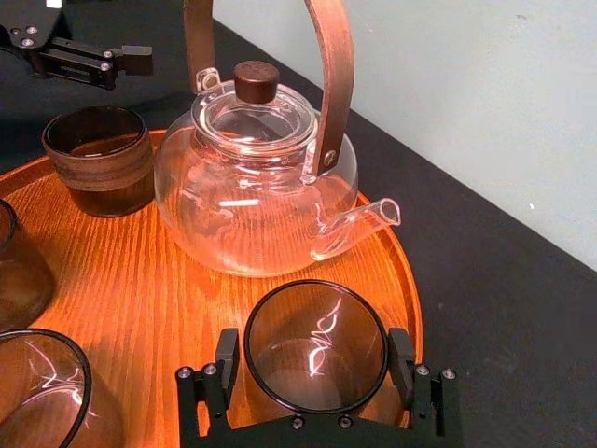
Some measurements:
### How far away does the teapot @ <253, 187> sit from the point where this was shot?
About 21.3 centimetres from the camera.

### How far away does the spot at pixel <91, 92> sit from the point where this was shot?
About 42.1 centimetres from the camera.

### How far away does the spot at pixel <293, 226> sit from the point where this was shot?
About 22.2 centimetres from the camera.

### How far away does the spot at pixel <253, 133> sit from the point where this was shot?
About 21.8 centimetres from the camera.

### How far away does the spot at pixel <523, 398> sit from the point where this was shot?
About 21.8 centimetres from the camera.

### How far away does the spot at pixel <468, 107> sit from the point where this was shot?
About 33.6 centimetres from the camera.

